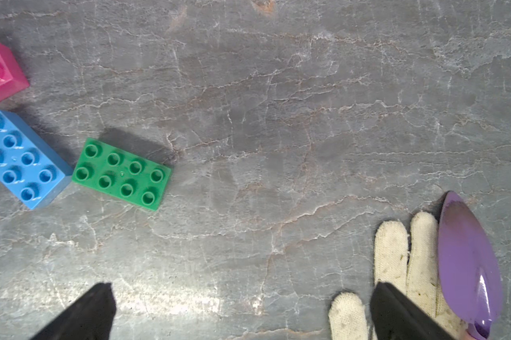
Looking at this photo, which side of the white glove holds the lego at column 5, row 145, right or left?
Left.
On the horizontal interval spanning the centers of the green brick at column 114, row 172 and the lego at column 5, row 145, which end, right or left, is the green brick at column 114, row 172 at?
Right.
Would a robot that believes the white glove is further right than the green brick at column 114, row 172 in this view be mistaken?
No.
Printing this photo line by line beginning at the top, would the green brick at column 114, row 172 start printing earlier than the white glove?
Yes.
